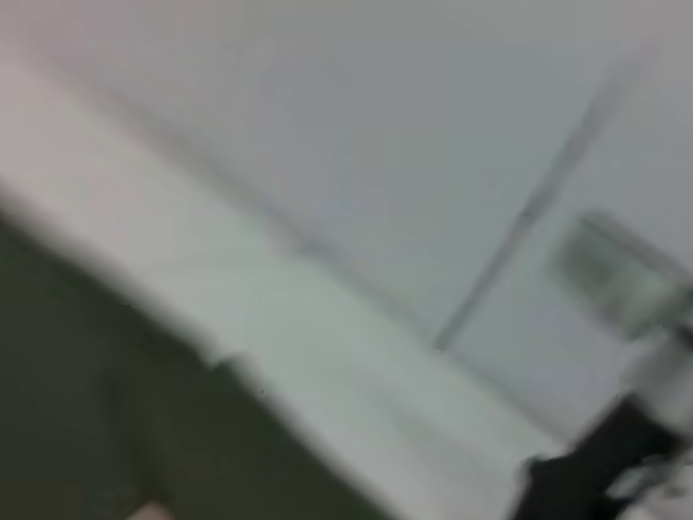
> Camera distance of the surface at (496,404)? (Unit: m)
About 0.844 m.
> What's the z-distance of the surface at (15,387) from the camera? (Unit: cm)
About 44.5 cm.
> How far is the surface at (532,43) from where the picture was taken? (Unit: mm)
About 824 mm.
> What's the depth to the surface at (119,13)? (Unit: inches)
About 39.6 in.
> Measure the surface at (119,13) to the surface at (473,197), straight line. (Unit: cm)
About 47.7 cm.
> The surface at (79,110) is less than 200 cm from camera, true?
Yes.
